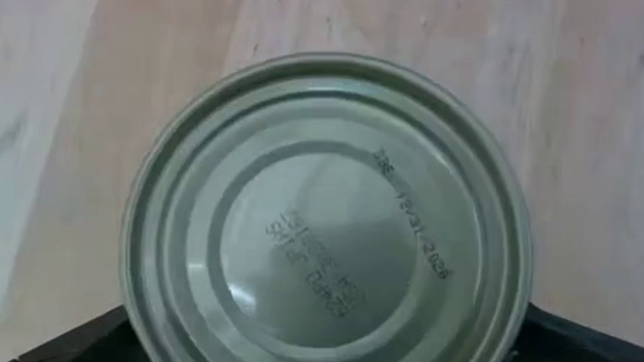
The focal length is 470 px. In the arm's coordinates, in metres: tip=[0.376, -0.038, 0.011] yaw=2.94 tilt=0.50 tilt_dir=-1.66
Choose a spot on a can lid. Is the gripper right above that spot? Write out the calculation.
Can lid: at (325, 256)
Where the gripper would land: (312, 313)
Error right in the picture ~ 0.002 m
Error up in the picture ~ 0.012 m
Picture right, in the arm's axes = (cos(yaw), sin(yaw)) = (cos(2.94), sin(2.94)) = (-0.980, 0.200)
Picture up, in the arm's axes = (-sin(yaw), cos(yaw)) = (-0.200, -0.980)
Move = error right * picture right + error up * picture up = 0.002 * (-0.980, 0.200) + 0.012 * (-0.200, -0.980) = (-0.004, -0.011) m
Target = tip + move = (0.376, -0.038) + (-0.004, -0.011) = (0.372, -0.049) m
Length of the move = sqrt((-0.004)**2 + (-0.011)**2) = 0.012 m
Lined up (within 0.02 m)? 0.012 < 0.02, so yes
